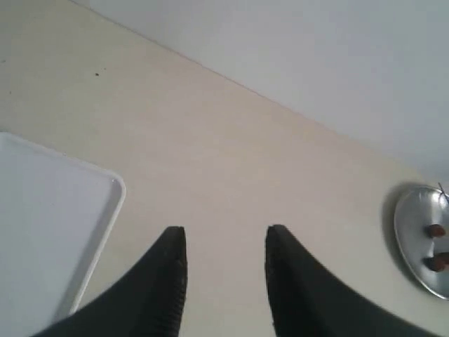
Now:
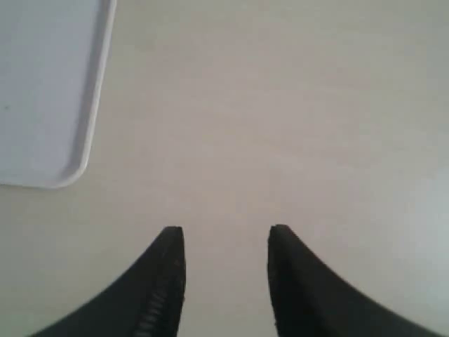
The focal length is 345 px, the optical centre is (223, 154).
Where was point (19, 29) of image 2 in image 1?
[26, 225]
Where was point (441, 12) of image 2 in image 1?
[363, 267]
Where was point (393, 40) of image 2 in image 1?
hidden
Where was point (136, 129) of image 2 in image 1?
out of view
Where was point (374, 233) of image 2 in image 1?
out of view
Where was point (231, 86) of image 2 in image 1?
[196, 306]
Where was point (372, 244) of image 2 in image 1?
out of view
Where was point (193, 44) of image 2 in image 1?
hidden
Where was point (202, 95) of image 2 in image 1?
hidden
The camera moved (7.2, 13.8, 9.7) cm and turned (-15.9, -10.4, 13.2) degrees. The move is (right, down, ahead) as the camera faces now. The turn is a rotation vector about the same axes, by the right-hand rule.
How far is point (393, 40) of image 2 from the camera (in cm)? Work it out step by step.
Same point in image 1: hidden, so can't triangulate
Depth ≈ 42.1 cm
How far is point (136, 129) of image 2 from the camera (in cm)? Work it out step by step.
Same point in image 1: out of view, so can't triangulate
Depth ≈ 37.0 cm
